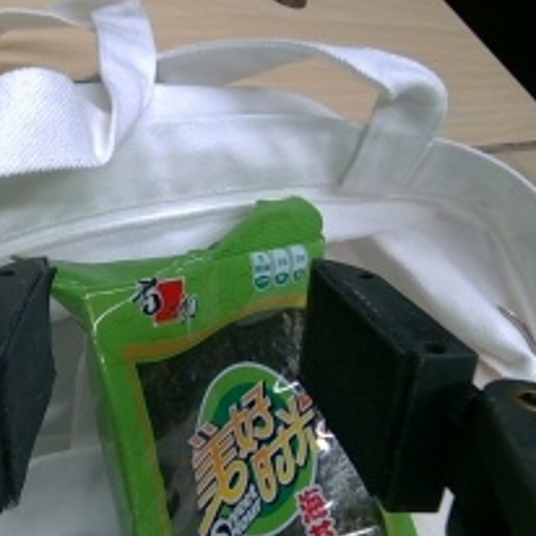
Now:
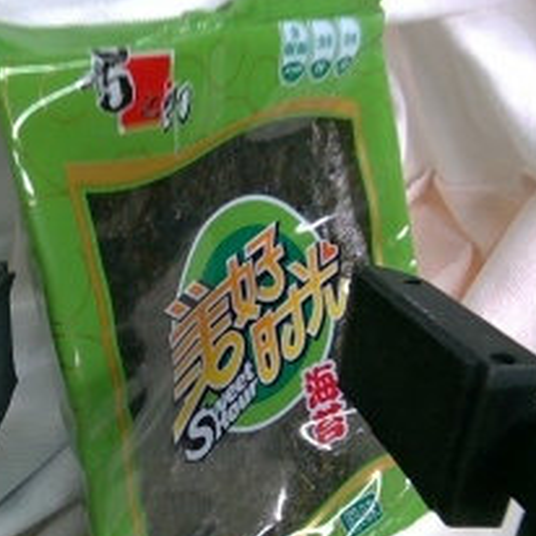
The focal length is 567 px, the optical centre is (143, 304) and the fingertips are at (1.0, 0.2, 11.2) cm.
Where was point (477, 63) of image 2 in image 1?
[403, 264]
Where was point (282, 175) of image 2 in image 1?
[264, 348]
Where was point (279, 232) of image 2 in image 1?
[266, 388]
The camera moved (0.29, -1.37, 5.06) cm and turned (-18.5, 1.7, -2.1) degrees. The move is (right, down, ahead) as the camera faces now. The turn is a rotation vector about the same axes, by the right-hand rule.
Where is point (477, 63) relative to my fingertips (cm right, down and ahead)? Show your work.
In image 1: (403, 264)
Lens distortion: small
Without the rotation = (403, 264) rotated by (18.5, -1.7, 2.1) degrees = (407, 81)
Disparity in x = 407 - 477 = -70 px
Pixels from centre = 407 - 143 = 264 px
Depth = (focal length * move right - pixels from centre * move ahead) / disparity = (567 * 0.29 - 264 * 5.06) / (-70) = (164.43 - 1335.84) / (-70) = -1171.41 / (-70) = 16.7 cm
Right of the camera ≈ 10.0 cm
Down from the camera ≈ -7.2 cm
Offset = (right, down, depth) - fingertips = (10.0, -7.2, 16.7) - (1.0, 0.2, 11.2) = (9.0, -7.4, 5.5) cm
Between the fingers? no
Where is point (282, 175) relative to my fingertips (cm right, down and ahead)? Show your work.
In image 1: (264, 348)
Lens distortion: small
Without the rotation = (264, 348) rotated by (18.5, -1.7, 2.1) degrees = (251, 167)
Disparity in x = 251 - 282 = -31 px
Pixels from centre = 251 - 143 = 108 px
Depth = (focal length * move right - pixels from centre * move ahead) / disparity = (567 * 0.29 - 108 * 5.06) / (-31) = (164.43 - 546.48) / (-31) = -382.05 / (-31) = 12.3 cm
Right of the camera = (x - centre x) * depth / focal length = (282 - 143) * 12.3 / 567 = 3.0 cm
Down from the camera = (y - centre y) * depth / focal length = (175 - 304) * 12.3 / 567 = -2.8 cm
Offset = (right, down, depth) - fingertips = (3.0, -2.8, 12.3) - (1.0, 0.2, 11.2) = (2.0, -3.0, 1.1) cm
Between the fingers? no
